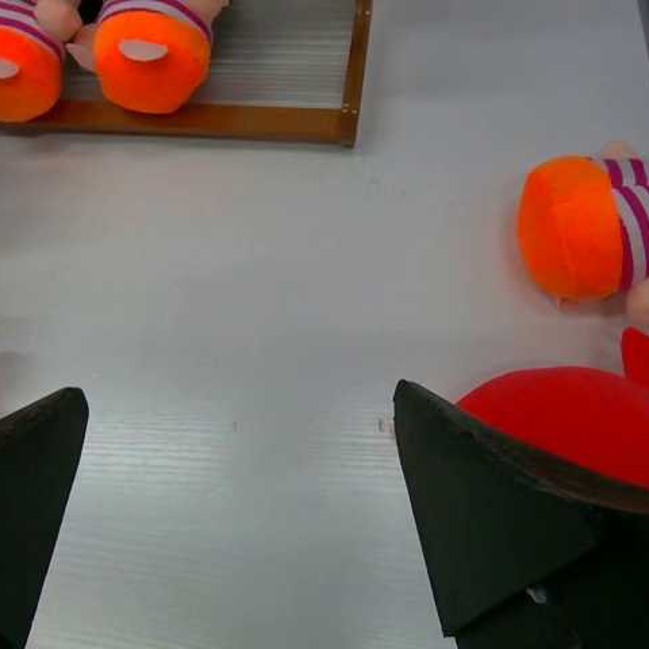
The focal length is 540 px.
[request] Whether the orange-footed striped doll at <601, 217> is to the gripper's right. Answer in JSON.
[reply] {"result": true}
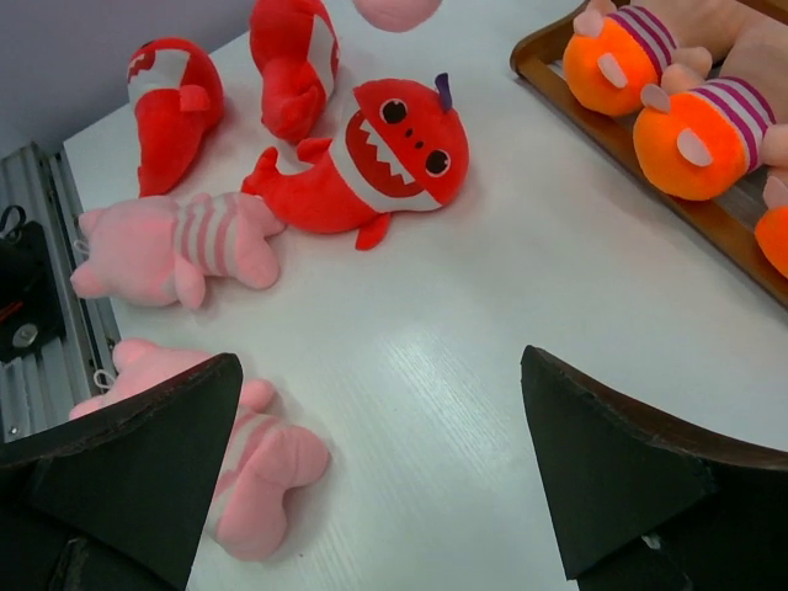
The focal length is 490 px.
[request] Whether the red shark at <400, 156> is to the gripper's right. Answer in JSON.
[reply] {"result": true}
